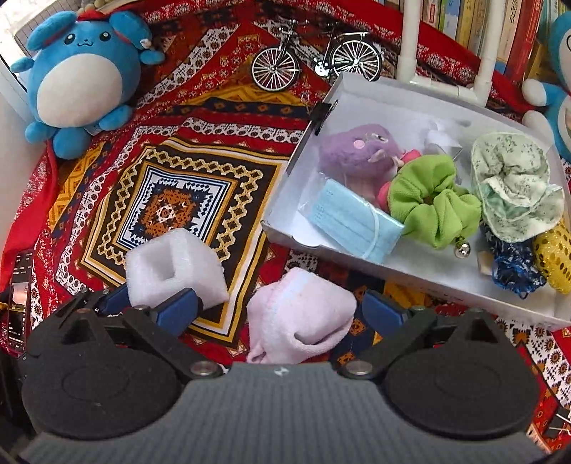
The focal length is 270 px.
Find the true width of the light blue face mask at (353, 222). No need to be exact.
40 millimeters
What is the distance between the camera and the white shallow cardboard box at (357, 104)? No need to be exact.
286 millimeters
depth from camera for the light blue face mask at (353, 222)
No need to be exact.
195 millimeters
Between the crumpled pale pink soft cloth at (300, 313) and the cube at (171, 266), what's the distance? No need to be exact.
97 millimeters
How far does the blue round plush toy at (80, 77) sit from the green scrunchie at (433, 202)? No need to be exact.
451 millimeters
